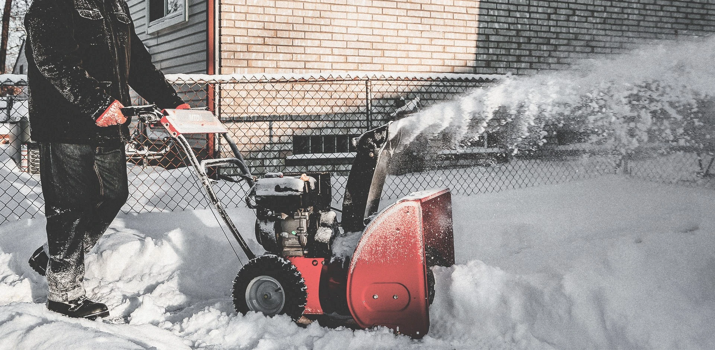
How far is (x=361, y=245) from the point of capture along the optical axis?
7.88ft

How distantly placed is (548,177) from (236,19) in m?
5.13

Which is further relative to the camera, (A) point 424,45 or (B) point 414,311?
(A) point 424,45

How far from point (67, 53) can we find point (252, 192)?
110 centimetres

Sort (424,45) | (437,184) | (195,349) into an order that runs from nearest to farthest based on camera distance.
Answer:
(195,349), (437,184), (424,45)

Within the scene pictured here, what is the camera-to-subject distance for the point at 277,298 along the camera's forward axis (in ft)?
8.71

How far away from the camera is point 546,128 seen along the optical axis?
8.96 m

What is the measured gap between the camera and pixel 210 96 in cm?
715

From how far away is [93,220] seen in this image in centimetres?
261

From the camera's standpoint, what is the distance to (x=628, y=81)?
5125 mm

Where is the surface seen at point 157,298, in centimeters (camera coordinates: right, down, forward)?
(-120, 74, 298)

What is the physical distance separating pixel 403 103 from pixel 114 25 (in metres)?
6.13

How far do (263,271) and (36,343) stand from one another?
1.02 meters

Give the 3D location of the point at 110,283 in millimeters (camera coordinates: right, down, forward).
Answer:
(-1585, 695, 3195)

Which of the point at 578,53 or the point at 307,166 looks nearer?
the point at 307,166

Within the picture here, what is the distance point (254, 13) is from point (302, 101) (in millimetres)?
1465

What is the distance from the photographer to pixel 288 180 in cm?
248

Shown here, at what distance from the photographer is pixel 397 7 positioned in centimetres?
819

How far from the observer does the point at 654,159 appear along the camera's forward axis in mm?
8453

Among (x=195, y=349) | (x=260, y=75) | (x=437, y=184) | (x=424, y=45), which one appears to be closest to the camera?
(x=195, y=349)

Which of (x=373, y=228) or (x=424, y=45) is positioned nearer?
(x=373, y=228)

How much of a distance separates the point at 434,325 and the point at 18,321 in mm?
1907

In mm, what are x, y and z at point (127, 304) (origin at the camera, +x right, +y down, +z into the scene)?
(-1318, 745, 2854)
